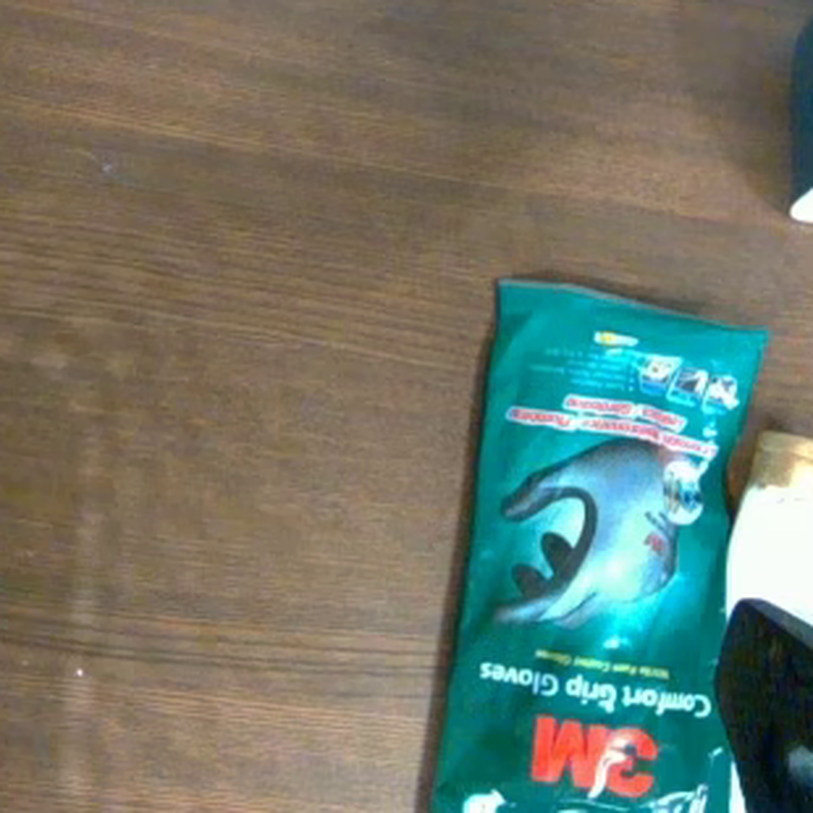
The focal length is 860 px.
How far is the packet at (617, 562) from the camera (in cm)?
42.8
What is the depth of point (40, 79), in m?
0.458
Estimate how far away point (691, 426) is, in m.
0.434
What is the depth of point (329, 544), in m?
0.432
